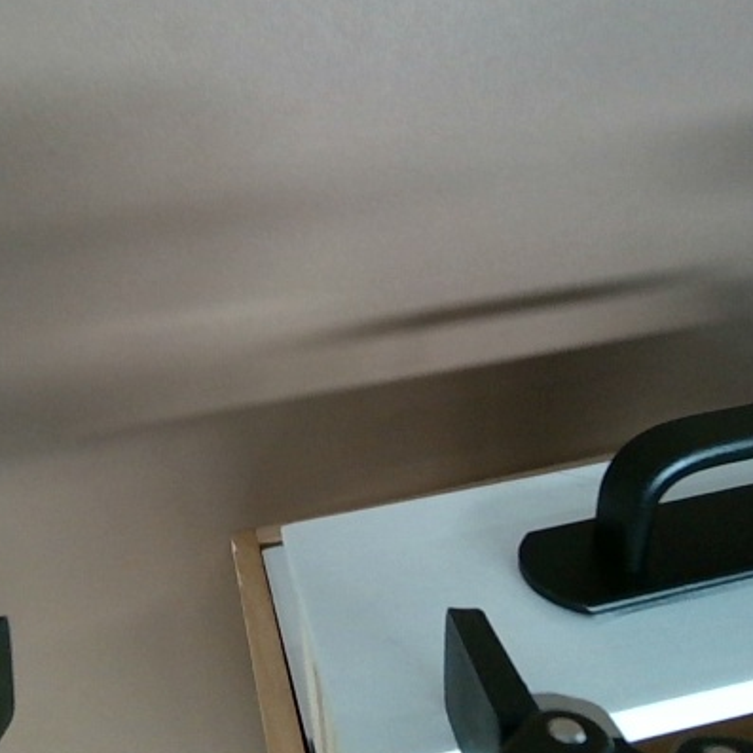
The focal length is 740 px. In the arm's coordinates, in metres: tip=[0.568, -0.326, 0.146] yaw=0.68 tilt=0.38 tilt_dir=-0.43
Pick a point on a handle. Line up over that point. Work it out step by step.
Handle: pixel (731, 492)
Where the gripper would land: (186, 349)
Gap right in the picture ≈ 0.175 m
Gap up in the picture ≈ -0.024 m
Picture right, in the arm's axes = (cos(yaw), sin(yaw)) = (cos(0.68), sin(0.68)) = (0.778, 0.629)
Picture up, in the arm's axes = (-sin(yaw), cos(yaw)) = (-0.629, 0.778)
Move = gap right * picture right + gap up * picture up = 0.175 * (0.778, 0.629) + (-0.024) * (-0.629, 0.778) = (0.151, 0.091) m
Target = tip + move = (0.568, -0.326) + (0.151, 0.091) = (0.719, -0.235) m
Length of the move = sqrt(0.151^2 + 0.091^2) = 0.176 m
Lined up to begin with (within 0.02 m)? 0.176 >= 0.02, so no
